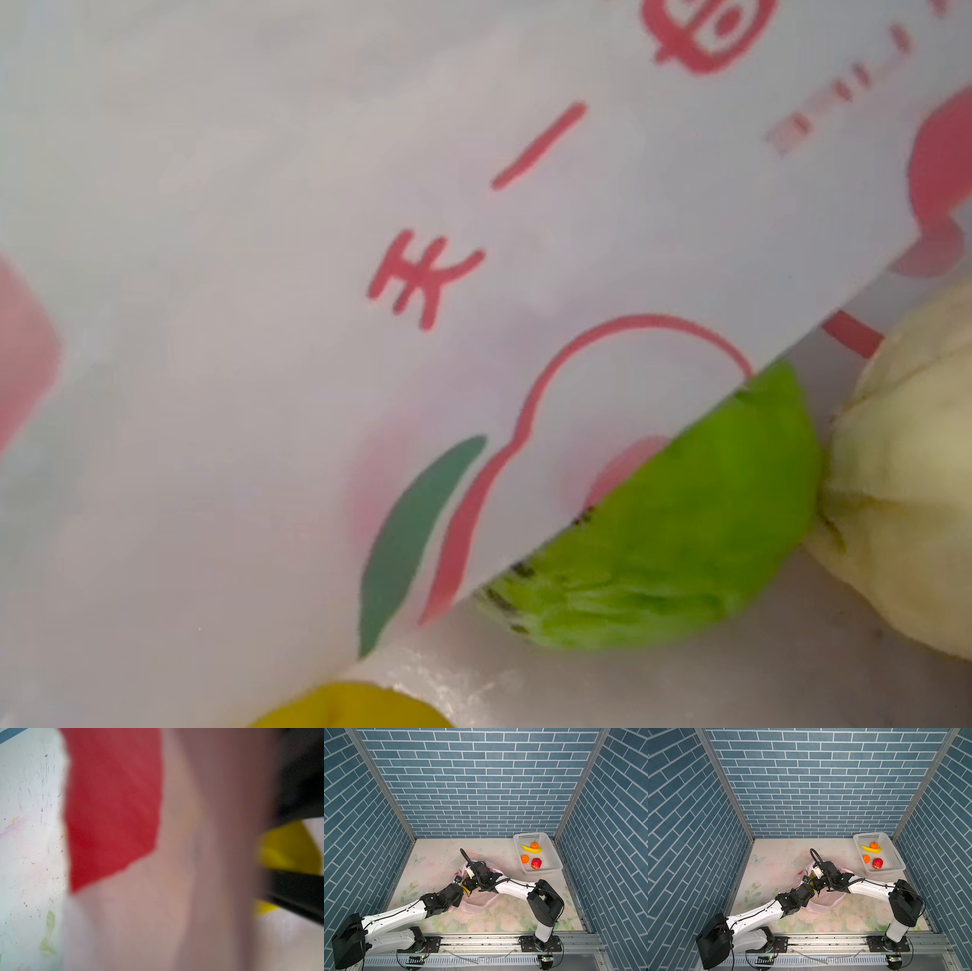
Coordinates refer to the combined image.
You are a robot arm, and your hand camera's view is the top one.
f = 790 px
Pixel <336, 722> is at a depth of 0.10 m.
The depth of pixel <741, 698> is 0.19 m.
Behind pixel <702, 552>, at a greater camera distance, sits pixel <470, 666>, by 0.06 m.
From the lens, pixel <920, 547> is about 0.15 m away.
Seen from the camera, pixel <907, 450> lies at a depth of 0.15 m.
Measured from the camera, pixel <966, 396> is 0.14 m away.
